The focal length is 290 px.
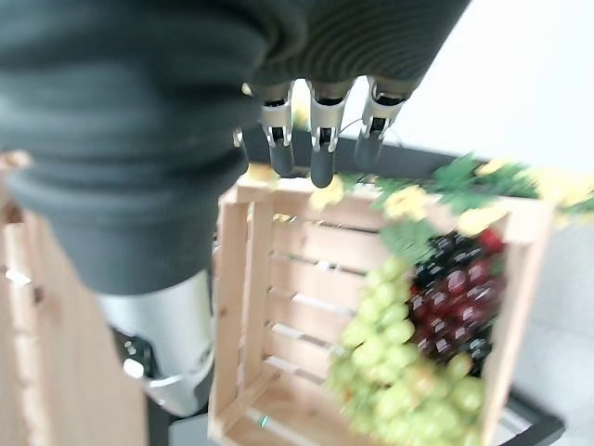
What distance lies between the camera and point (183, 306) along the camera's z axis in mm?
69

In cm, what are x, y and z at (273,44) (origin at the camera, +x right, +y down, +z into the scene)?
(-0.2, -3.9, 6.0)

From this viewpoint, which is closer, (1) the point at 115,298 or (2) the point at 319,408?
(1) the point at 115,298

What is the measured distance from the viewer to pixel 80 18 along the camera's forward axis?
37 millimetres

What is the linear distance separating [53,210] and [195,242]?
1.01 inches

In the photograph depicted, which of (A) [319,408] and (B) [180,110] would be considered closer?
(B) [180,110]

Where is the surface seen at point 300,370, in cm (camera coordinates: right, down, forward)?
(3.1, 23.7, 52.3)

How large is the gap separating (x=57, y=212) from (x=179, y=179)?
2.2 cm

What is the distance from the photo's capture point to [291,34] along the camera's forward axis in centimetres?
5.9

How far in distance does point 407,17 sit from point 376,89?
48 mm

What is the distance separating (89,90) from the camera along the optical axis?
4.2 cm

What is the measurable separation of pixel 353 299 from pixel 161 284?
1.409 ft

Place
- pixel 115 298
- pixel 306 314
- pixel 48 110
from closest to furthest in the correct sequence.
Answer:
1. pixel 48 110
2. pixel 115 298
3. pixel 306 314

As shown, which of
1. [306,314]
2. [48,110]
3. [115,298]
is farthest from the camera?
[306,314]

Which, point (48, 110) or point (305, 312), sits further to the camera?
point (305, 312)

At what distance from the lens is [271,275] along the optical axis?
534 mm

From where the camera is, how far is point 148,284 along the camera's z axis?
0.06 m

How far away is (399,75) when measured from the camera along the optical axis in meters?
0.09

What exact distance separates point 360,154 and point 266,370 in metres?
0.50

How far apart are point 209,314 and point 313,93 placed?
10.5 centimetres

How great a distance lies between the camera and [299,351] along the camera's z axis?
52.0cm

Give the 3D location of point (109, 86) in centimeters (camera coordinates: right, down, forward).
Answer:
(-2.5, -2.2, 4.2)

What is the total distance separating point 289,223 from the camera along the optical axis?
50.5cm
